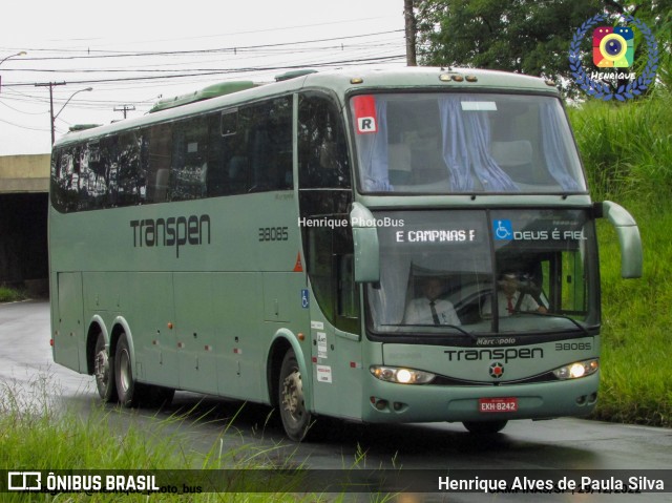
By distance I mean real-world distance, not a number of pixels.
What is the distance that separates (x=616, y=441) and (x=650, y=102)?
12.5 metres

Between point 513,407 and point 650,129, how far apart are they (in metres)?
13.0

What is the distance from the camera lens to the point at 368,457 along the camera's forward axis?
503 inches

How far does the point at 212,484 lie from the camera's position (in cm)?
830

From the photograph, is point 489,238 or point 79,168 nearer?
point 489,238

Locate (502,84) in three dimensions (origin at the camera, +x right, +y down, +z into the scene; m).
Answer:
(1.62, -1.63, 13.27)

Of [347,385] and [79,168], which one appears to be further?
[79,168]

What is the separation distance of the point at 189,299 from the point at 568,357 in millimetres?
5711

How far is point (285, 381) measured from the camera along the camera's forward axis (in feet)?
46.0

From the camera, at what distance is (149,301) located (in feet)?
58.7

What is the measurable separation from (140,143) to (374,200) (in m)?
6.68

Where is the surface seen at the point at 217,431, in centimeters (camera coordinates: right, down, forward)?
(-132, 200, 1520)

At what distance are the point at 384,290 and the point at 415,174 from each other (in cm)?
112

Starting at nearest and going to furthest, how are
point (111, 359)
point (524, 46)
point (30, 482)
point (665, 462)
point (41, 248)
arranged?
point (30, 482), point (665, 462), point (111, 359), point (524, 46), point (41, 248)

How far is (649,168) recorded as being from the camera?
22953 millimetres

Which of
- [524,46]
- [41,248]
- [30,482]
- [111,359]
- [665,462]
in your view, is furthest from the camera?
[41,248]

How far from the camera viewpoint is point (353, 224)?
1188cm

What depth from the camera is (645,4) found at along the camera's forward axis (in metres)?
28.2

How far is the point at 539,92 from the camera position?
13383mm

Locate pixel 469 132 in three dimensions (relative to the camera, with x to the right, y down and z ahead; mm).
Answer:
(1260, -1117, 12812)

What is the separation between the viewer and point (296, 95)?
1382 cm

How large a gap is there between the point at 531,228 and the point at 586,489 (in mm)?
2987

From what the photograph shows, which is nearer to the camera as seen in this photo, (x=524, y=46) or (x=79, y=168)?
(x=79, y=168)
